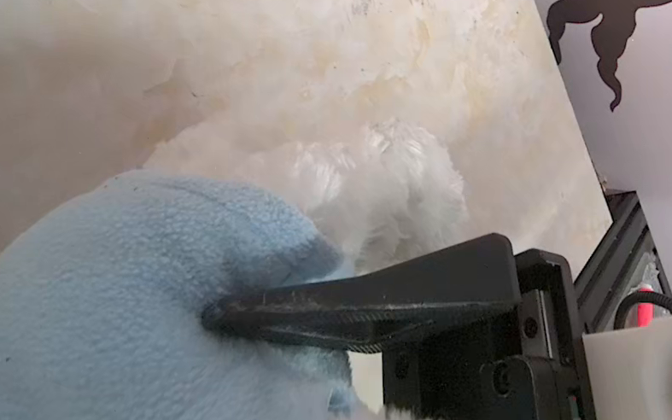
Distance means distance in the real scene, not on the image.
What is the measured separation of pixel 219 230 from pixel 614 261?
55.8cm

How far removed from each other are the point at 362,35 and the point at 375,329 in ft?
0.921

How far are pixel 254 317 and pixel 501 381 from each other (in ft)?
0.235

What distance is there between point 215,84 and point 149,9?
47 mm

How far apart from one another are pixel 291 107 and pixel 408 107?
0.106 meters

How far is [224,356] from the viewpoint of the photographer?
13.5cm

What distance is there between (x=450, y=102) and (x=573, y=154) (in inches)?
7.95

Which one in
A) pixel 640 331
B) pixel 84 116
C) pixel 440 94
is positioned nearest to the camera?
pixel 640 331

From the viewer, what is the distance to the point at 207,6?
0.326 metres

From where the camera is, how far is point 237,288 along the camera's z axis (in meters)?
0.144

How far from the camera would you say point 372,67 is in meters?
0.401

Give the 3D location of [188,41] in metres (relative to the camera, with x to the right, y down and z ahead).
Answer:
(-0.077, -0.086, 0.316)

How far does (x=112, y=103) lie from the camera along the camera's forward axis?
28.8cm

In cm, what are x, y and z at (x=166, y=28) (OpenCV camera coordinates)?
(-8.6, -9.0, 31.0)

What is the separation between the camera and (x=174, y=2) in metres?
0.314

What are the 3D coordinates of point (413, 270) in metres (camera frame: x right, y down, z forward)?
(0.021, 0.014, 0.148)

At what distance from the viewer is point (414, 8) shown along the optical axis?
440 mm

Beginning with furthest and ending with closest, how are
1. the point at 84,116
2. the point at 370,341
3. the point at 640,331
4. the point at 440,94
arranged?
the point at 440,94
the point at 84,116
the point at 370,341
the point at 640,331

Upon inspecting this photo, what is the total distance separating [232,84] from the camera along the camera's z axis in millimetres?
330

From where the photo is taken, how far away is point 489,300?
0.149 meters

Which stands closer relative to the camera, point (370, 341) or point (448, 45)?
point (370, 341)

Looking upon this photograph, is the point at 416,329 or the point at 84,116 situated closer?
the point at 416,329
